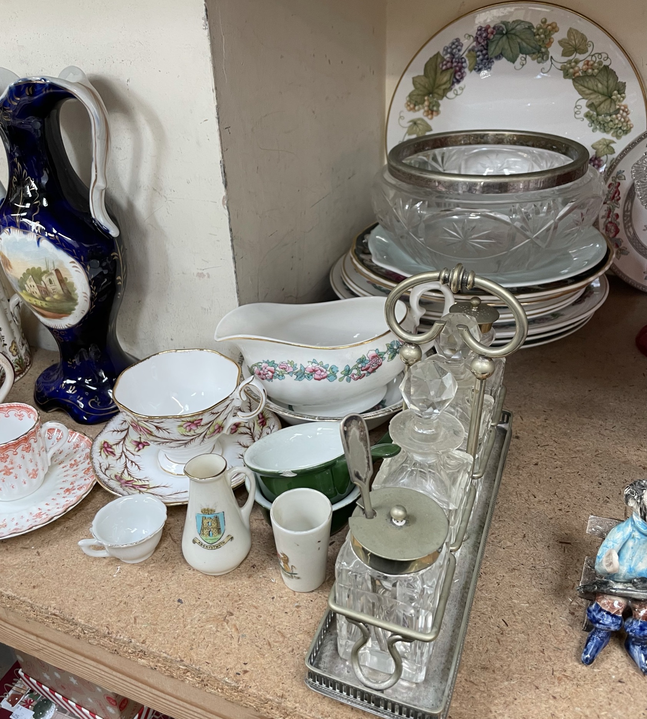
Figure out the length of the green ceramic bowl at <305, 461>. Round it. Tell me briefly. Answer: Around 11cm long.
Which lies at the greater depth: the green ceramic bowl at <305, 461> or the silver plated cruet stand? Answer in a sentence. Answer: The farther one is the green ceramic bowl.
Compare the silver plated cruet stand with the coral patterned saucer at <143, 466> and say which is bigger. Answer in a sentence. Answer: my pick is the silver plated cruet stand
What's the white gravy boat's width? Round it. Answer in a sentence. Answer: My estimate is 8cm.
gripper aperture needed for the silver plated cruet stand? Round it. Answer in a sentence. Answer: It measures about 8cm.
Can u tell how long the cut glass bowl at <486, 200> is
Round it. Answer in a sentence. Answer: I'd put the cut glass bowl at <486, 200> at 18cm.
